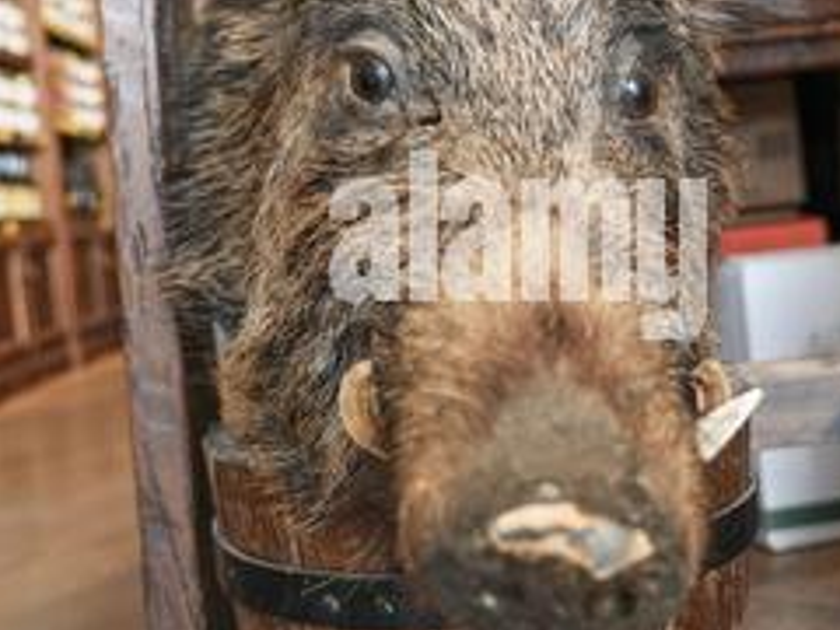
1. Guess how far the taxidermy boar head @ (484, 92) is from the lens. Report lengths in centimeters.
121 centimeters
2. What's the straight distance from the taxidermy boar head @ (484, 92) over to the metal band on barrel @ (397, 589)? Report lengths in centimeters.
30 centimeters
